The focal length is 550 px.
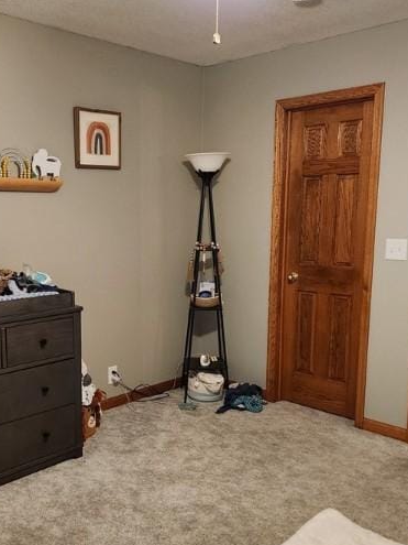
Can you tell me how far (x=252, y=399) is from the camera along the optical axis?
3.97 metres

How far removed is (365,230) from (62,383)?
6.89 feet

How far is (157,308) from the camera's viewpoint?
13.6ft

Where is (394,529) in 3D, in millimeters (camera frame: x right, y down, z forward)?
(852, 1154, 2535)

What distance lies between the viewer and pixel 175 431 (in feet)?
11.6

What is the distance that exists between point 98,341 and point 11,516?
145 centimetres

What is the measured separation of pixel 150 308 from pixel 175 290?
0.29 meters

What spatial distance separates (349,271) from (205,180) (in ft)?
4.09

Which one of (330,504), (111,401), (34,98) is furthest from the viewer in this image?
(111,401)

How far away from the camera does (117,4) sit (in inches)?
114

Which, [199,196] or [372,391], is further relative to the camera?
[199,196]

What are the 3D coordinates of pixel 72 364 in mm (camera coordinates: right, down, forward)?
(-729, 511, 2984)

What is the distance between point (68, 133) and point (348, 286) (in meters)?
2.10

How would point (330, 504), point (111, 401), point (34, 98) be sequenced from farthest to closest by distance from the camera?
point (111, 401), point (34, 98), point (330, 504)

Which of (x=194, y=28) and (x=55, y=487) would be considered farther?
(x=194, y=28)

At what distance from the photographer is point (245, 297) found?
13.9ft

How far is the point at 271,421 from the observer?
375 centimetres

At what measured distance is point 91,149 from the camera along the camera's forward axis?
11.7 feet

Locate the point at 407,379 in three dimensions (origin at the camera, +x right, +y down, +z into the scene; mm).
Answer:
(1238, 654, 3467)

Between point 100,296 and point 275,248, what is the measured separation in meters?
1.30

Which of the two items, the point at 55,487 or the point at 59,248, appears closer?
the point at 55,487

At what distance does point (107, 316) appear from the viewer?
3.80 meters

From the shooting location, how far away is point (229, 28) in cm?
332
